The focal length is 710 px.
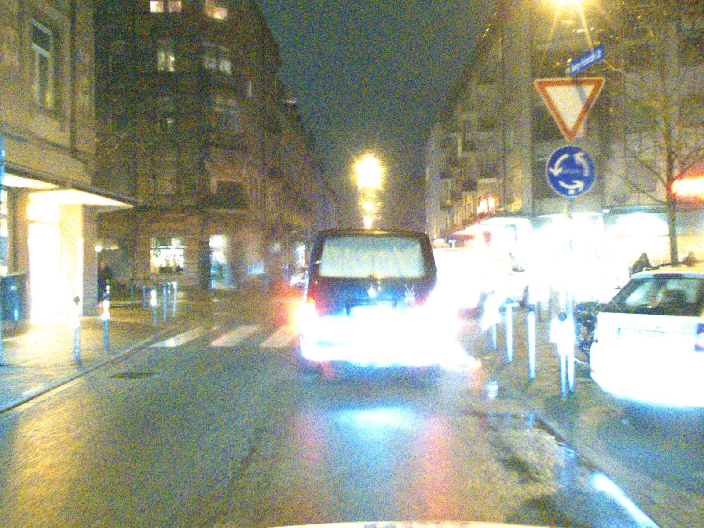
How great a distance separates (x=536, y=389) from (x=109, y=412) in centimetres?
479

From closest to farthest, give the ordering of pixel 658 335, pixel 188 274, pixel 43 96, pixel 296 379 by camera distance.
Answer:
pixel 658 335
pixel 296 379
pixel 43 96
pixel 188 274

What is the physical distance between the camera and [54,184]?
50.8ft

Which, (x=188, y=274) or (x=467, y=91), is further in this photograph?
(x=188, y=274)

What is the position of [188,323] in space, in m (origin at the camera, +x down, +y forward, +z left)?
(1.38, 17.57, 4.00)

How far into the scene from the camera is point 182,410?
752 centimetres

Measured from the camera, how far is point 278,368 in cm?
1023

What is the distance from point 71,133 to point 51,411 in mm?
13395

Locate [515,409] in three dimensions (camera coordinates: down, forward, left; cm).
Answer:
(156, 793, -184)

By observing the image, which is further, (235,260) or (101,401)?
(235,260)

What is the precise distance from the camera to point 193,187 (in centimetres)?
4232

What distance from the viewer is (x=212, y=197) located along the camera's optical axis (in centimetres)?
4198

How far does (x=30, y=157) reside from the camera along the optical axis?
16.7m

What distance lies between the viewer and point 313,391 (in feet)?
28.4

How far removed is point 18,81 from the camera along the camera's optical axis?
16.1 meters

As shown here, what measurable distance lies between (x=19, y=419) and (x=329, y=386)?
11.3 ft

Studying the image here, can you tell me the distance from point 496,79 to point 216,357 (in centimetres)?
614

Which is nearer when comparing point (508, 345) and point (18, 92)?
point (508, 345)

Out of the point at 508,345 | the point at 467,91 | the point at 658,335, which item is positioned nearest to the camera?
the point at 658,335

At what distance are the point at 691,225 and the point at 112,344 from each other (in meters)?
28.1

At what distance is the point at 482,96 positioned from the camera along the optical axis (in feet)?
27.1

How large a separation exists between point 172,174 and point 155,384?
115 ft

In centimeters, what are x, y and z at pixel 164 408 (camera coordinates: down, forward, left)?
(145, 755, 196)
